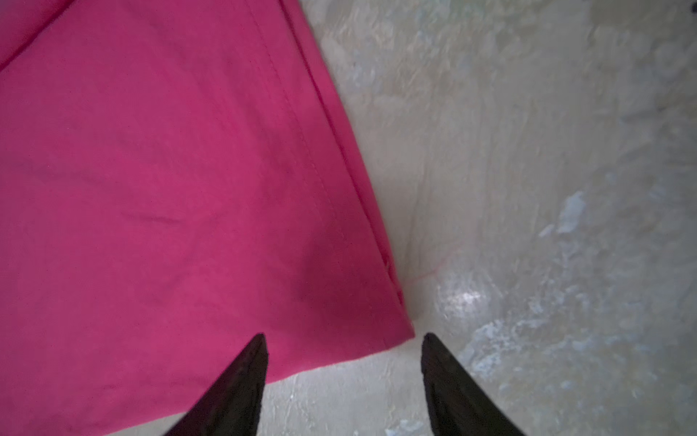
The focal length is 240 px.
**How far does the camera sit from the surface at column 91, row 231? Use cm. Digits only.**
12.9

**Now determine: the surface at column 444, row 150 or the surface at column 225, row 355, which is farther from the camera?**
surface at column 225, row 355

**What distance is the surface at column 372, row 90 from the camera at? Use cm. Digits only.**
10.4

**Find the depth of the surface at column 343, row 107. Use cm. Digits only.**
10.6

